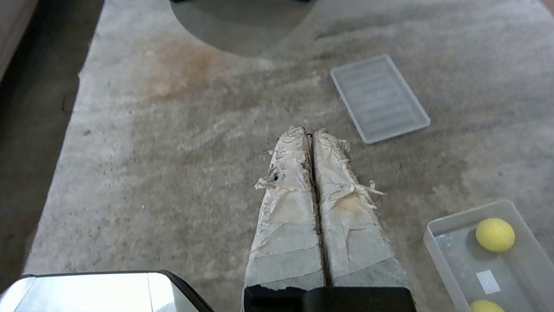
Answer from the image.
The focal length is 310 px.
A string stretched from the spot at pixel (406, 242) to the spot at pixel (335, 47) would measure 62.2 centimeters.
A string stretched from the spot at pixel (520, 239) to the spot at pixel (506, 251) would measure 3.9 centimeters.
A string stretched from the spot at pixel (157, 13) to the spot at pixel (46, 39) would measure 43.9 centimeters.
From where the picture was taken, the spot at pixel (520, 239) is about 59.4 centimeters away.
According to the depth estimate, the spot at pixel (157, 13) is 118.4 centimeters from the camera.
